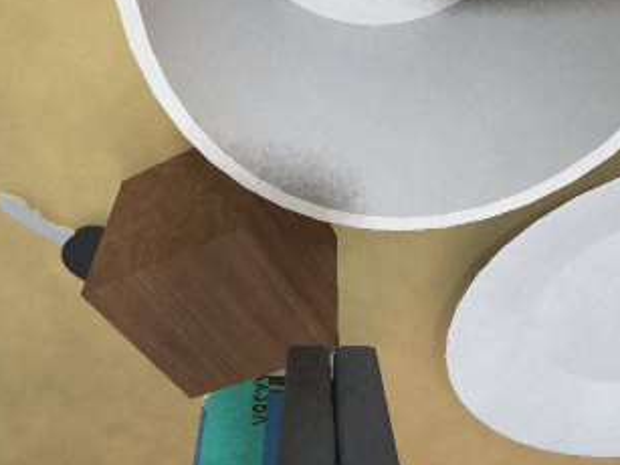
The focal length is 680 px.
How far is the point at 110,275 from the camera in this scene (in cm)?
18.7

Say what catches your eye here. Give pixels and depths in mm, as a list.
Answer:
- cube [213,275]: 182 mm
- key [65,237]: 242 mm

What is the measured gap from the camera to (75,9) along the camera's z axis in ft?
0.63

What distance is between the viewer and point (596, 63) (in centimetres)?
12.6

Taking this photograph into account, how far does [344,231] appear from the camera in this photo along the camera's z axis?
242mm

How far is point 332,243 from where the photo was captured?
234 mm

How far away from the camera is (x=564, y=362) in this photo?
0.28 meters

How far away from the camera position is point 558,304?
25.8cm

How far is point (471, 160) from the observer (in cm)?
13.4
